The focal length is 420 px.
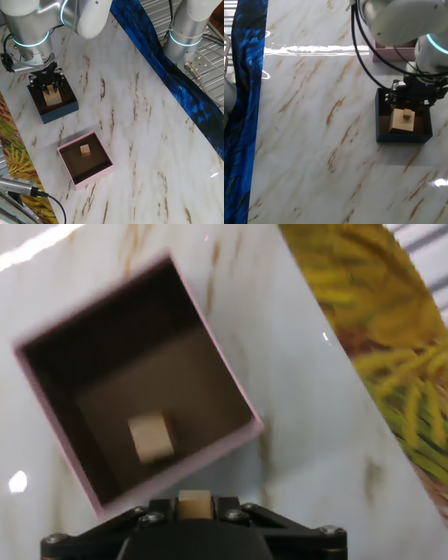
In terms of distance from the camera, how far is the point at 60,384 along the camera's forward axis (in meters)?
0.377

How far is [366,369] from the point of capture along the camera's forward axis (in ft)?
1.246

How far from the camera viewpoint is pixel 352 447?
0.380 m

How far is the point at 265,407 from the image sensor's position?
15.05 inches

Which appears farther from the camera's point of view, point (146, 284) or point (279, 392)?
point (279, 392)

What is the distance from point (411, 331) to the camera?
377 millimetres

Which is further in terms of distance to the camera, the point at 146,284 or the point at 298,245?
the point at 298,245

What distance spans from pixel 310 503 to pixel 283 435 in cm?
6.5

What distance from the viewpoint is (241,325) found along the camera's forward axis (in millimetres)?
383

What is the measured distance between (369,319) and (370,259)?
0.051 meters

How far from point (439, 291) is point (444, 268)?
0.82 inches

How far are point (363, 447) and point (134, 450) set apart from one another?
204 mm

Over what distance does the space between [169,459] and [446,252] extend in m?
0.305

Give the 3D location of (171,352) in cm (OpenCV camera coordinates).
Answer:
(-4.8, -3.6, 38.3)

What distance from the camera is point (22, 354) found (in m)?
0.327

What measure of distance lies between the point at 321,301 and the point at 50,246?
0.839 ft

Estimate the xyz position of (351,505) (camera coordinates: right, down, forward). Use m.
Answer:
(0.112, 0.100, 0.380)

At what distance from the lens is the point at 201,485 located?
384 mm

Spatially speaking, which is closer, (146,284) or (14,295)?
(146,284)

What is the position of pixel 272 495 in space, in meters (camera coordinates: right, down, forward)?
(0.043, 0.093, 0.382)

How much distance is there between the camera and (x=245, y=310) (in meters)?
0.383
